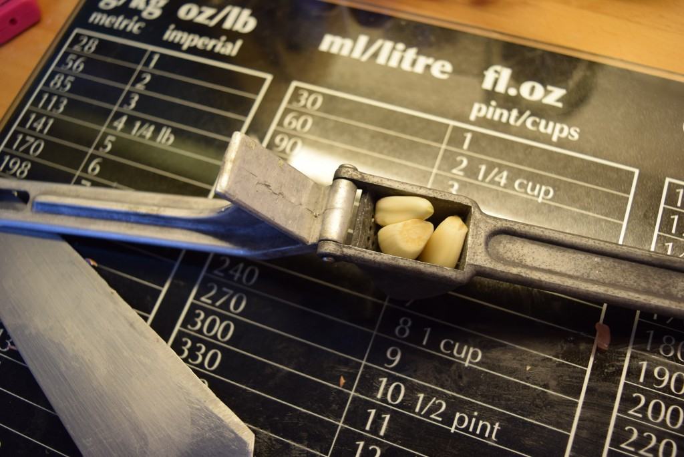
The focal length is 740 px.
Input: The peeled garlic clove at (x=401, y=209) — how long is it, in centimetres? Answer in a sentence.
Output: Judging from the image, the peeled garlic clove at (x=401, y=209) is about 2.0 centimetres long.
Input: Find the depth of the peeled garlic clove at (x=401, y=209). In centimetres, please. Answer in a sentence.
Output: The camera is separated from the peeled garlic clove at (x=401, y=209) by 25.4 centimetres.
